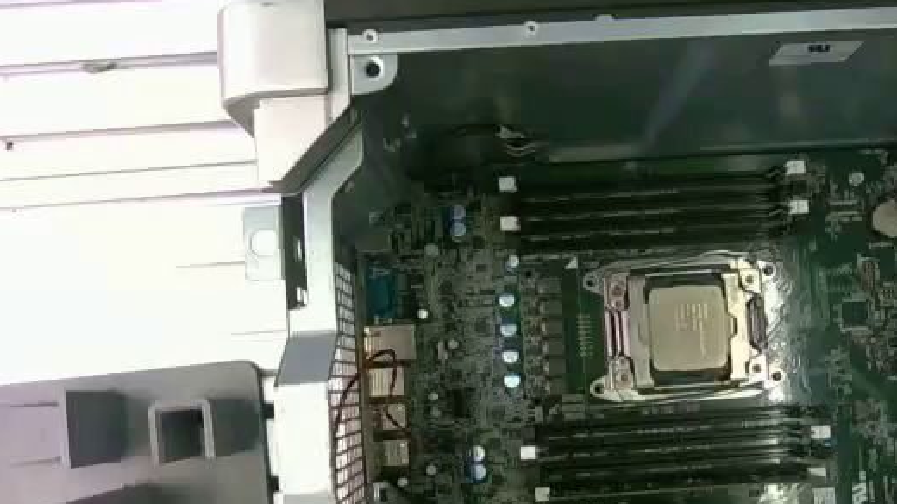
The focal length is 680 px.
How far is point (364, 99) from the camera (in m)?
0.21
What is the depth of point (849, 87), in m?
0.29
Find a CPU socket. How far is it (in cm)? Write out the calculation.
Location: (683, 318)
Endpoints: (604, 333), (764, 323)
Span in pixels = √((764 - 604)² + (333 - 323)²) = 160 px
Real span ≈ 8.4 cm
Depth = focal length · real span / span in pixels = 680 · 8.4 / 160 = 35.7 cm
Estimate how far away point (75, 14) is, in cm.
37.7
